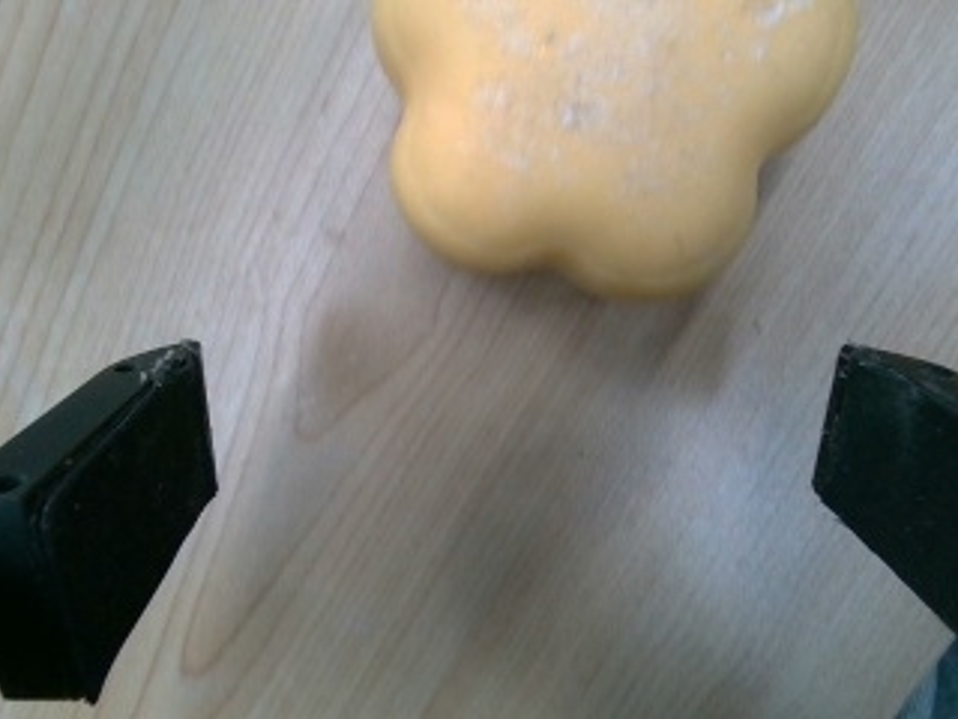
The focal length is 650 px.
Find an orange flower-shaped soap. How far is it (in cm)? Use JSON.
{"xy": [603, 112], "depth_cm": 8.1}
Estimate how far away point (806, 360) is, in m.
0.117
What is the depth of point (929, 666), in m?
0.123
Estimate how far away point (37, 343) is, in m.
0.128
